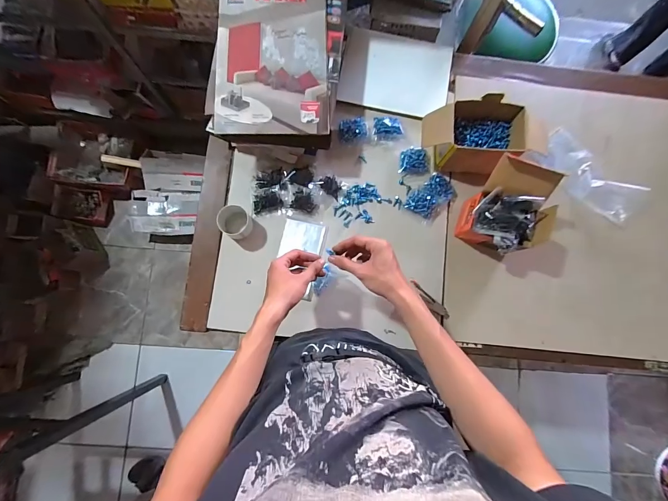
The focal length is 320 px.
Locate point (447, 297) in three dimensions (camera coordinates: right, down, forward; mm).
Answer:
(239, 99, 680)

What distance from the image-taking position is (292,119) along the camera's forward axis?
598mm

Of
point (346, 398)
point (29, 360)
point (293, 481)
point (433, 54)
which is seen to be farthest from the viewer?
point (29, 360)

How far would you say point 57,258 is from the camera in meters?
1.31

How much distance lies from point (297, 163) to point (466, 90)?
43.2 cm

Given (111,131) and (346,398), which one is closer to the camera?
(346,398)

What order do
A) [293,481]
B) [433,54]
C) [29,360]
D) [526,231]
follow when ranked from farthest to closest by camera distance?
[29,360] → [433,54] → [526,231] → [293,481]

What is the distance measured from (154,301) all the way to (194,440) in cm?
118.0

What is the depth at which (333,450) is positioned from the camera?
25.4cm

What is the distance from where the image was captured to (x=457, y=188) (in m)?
0.71

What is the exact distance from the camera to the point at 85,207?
55.86 inches

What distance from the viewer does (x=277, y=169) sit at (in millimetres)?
681

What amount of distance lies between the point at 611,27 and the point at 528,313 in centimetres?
179.0

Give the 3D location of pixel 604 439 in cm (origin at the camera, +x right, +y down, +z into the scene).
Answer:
(114.4, 80.1, 136.8)

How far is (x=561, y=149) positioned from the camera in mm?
720

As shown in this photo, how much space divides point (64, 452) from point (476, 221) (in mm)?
1836

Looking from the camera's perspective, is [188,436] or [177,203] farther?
[177,203]

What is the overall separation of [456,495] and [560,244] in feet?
2.17

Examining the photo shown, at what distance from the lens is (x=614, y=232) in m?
0.71

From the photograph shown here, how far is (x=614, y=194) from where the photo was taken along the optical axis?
2.306ft

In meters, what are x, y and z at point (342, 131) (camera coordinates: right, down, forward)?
(0.018, -0.256, 0.695)

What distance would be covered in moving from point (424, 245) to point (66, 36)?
1.28 m
